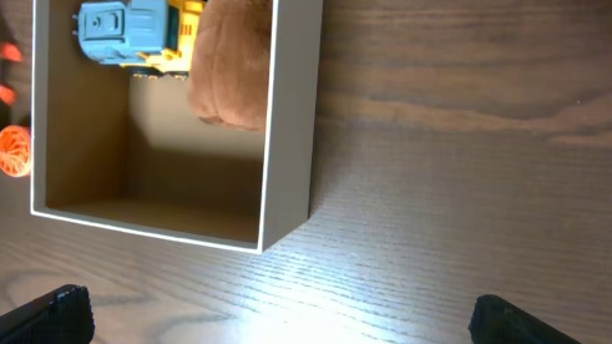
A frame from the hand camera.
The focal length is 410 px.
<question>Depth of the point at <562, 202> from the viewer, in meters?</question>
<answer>From the viewpoint of this photo, the point at <562, 202> is 0.29 meters away.</answer>
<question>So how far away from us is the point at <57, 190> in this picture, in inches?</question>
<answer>The point at <57, 190> is at a depth of 12 inches.</answer>
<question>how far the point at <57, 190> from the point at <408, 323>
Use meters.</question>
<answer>The estimated distance from the point at <408, 323> to the point at <57, 190> is 0.30 meters.</answer>
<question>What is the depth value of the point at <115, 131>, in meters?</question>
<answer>The depth of the point at <115, 131> is 0.36 meters.</answer>
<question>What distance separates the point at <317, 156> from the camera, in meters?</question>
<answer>The camera is separated from the point at <317, 156> by 0.33 meters.</answer>
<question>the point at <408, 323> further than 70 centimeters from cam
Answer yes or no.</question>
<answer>no</answer>
